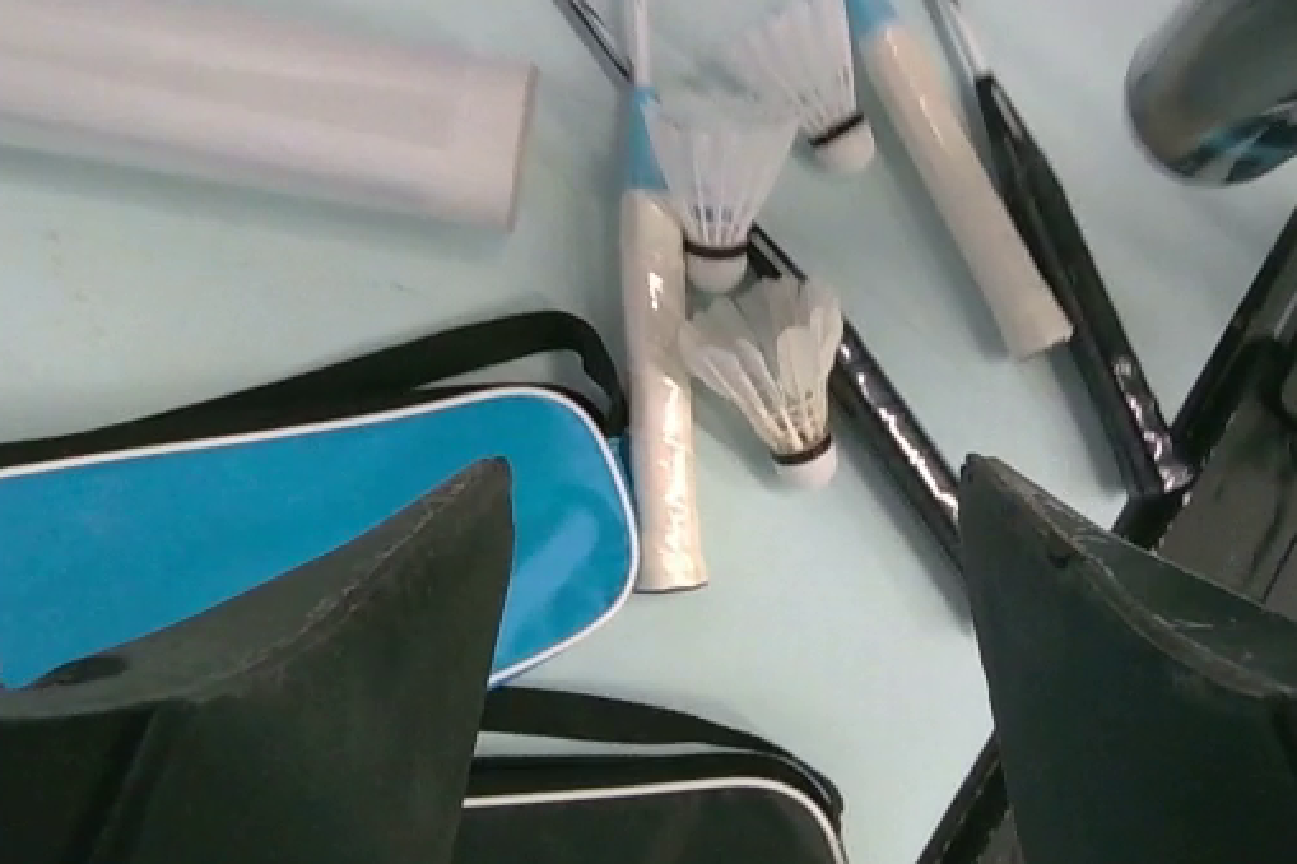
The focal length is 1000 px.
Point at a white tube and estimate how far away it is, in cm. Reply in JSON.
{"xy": [54, 64], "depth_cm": 33.3}
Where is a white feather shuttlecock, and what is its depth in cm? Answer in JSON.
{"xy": [722, 146], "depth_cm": 38.6}
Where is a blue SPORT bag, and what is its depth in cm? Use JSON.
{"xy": [77, 544], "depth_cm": 34.2}
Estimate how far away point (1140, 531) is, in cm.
46.7
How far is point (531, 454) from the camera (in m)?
0.382
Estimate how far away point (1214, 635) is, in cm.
8.1
